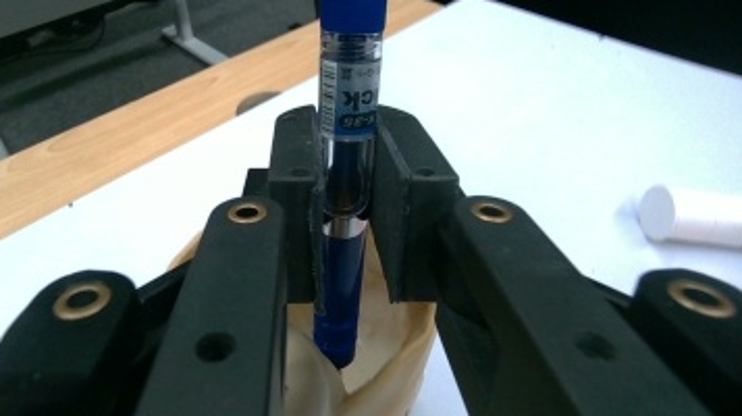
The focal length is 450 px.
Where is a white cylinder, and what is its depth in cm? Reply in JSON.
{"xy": [695, 219], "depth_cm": 20.4}
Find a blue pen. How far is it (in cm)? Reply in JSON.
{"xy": [350, 82], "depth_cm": 7.7}
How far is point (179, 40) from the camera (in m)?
1.712
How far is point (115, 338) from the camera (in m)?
0.055
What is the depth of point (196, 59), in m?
1.686
